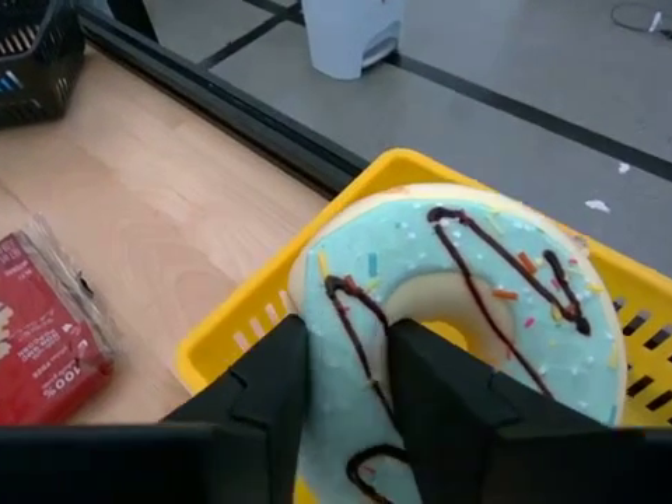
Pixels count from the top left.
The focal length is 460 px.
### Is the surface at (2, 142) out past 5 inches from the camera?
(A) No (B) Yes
B

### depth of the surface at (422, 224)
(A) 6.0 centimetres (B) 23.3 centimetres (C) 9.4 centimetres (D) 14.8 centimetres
C

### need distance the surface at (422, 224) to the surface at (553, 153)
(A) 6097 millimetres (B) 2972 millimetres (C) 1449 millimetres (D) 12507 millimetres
C

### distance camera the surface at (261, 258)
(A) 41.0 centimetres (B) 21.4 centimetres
B

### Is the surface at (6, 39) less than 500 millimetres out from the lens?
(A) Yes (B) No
A

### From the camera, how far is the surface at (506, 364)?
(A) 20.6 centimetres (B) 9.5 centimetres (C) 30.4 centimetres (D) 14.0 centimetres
B

